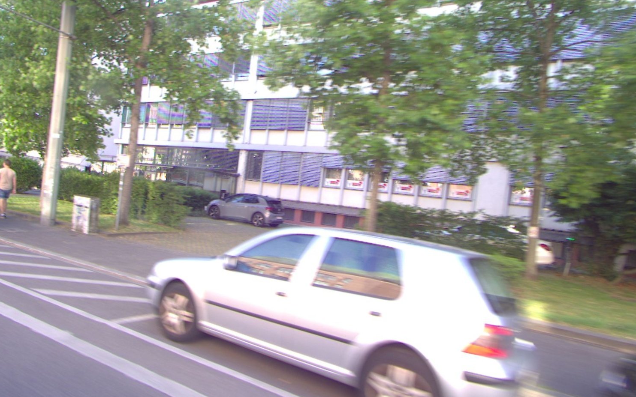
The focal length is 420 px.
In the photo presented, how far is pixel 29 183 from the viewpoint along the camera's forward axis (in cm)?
2509

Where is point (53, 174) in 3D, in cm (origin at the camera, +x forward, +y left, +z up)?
(1257, 820, 73)

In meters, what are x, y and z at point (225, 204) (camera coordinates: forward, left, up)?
(21.76, 4.84, -0.28)

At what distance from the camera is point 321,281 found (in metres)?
3.96

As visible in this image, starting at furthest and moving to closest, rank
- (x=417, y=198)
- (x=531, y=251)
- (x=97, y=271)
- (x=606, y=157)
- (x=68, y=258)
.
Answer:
1. (x=417, y=198)
2. (x=531, y=251)
3. (x=606, y=157)
4. (x=68, y=258)
5. (x=97, y=271)

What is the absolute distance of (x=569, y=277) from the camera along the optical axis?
15225 millimetres

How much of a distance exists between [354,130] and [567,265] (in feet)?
41.3

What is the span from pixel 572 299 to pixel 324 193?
16.6 meters

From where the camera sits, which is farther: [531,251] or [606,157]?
[531,251]

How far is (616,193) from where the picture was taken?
13.8m

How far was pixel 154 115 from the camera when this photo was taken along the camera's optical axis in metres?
32.9

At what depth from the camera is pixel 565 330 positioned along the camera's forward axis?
682cm

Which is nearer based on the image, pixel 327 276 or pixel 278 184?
pixel 327 276

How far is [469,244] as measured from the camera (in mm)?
15390

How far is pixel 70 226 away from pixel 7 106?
634 centimetres

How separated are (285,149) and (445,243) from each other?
13.8m

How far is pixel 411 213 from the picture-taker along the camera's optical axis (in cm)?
1587

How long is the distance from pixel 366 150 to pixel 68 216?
11236mm

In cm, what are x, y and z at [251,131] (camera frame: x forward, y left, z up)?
(2859, 458, 434)

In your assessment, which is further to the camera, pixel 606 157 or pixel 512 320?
pixel 606 157

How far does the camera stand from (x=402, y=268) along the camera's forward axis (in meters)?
3.35

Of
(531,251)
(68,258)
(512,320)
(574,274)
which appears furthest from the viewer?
(574,274)

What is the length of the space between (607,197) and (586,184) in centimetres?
782
